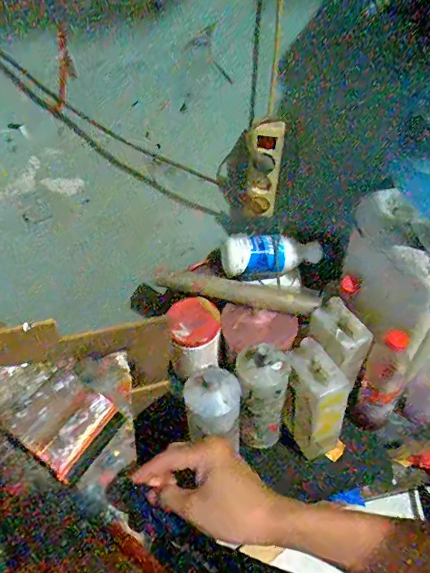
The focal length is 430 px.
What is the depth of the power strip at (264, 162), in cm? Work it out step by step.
Edge pixels: (267, 119), (256, 215)
Physical span ≈ 17.0 cm
Span in the image = √((267 - 256)² + (215 - 119)²) = 97 px
Depth = focal length · physical span / span in the image = 430 · 17.0 / 97 = 75.4 cm
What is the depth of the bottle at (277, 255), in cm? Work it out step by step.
Edge pixels: (220, 253), (322, 257)
Physical span ≈ 19.9 cm
Span in the image = √((322 - 220)² + (257 - 253)²) = 102 px
Depth = focal length · physical span / span in the image = 430 · 19.9 / 102 = 83.9 cm
